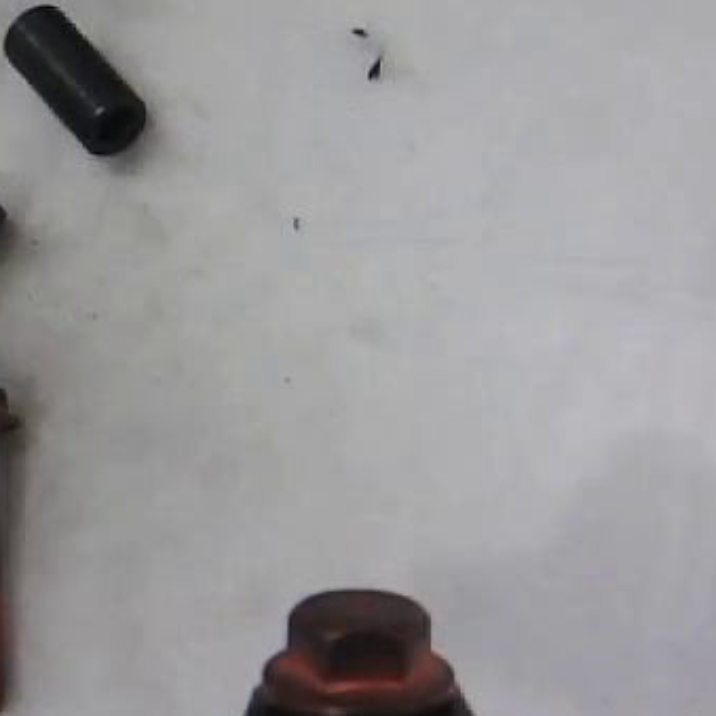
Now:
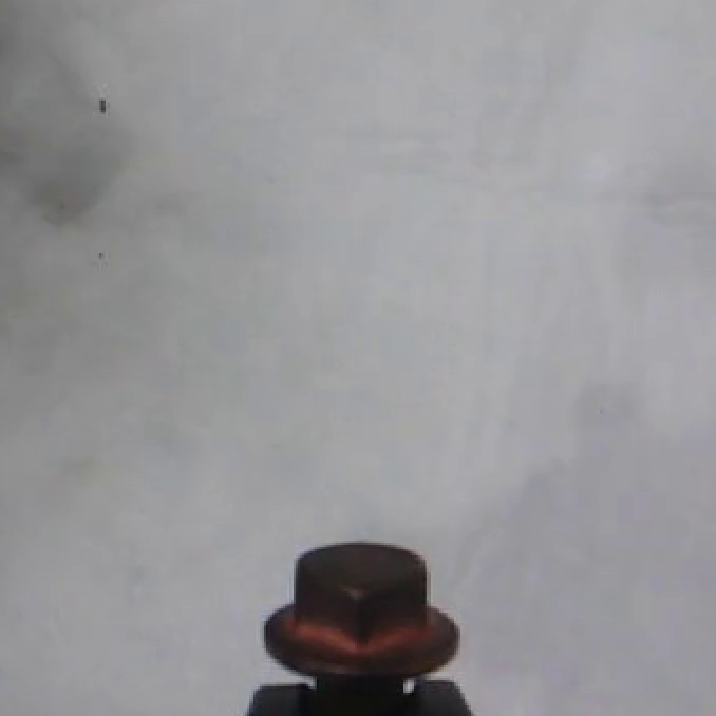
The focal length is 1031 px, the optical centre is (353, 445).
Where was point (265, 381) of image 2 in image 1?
[453, 520]
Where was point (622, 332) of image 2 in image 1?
out of view
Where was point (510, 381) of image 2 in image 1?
out of view
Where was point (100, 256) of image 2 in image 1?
[286, 380]
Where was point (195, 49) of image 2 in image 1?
[393, 167]
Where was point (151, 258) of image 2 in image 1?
[338, 384]
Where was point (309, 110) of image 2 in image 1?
[511, 233]
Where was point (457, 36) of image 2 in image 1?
[674, 158]
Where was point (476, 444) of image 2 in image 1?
[682, 603]
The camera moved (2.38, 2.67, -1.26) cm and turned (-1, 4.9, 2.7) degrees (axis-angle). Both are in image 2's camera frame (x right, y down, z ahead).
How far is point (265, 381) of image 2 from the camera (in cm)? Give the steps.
In image 1: (453, 520)
Lens distortion: small
With the camera's turn undone = (453, 520) rotated by (1, -4.9, -2.7) degrees = (367, 499)
Shift in y = 499 - 381 = 118 px
Pixels from centre = 499 - 445 = 54 px
Depth = (focal length × move down - pixels from centre × move ahead) / shift = (1031 × 2.67 - 54 × (-1.26)) / 118 = (2752.77 - (-68.04)) / 118 = 2820.81 / 118 = 23.9 cm
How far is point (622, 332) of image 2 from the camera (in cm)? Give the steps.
In image 1: out of view, so can't triangulate
Depth ≈ 24.0 cm
